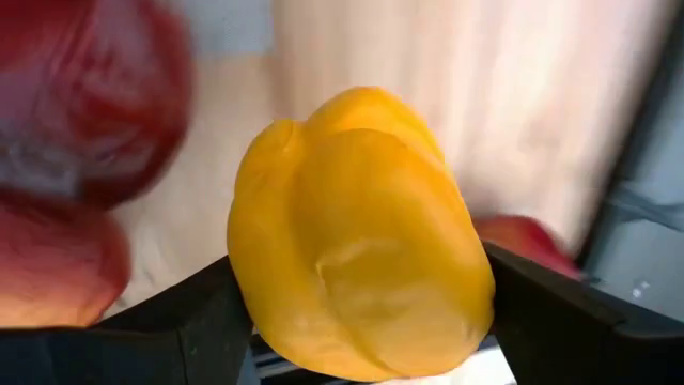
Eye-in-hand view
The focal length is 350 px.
how far away is the yellow pepper near (358,235) from the camera in this shot
Roughly is fine. 8 cm
Give me the depth of the point at (84,320). Roughly is fine. 15 cm
Answer this for the image: the point at (323,33) closer to the camera than the point at (348,341)? No
Going by depth from the camera, is the point at (647,63) the nearer one relative to the point at (281,285)? No
Please tell me the depth of the point at (534,196) as seen from the camera. Roughly is fine. 29 cm
What's the camera depth reading for the point at (408,244)? Roughly is fine. 8 cm
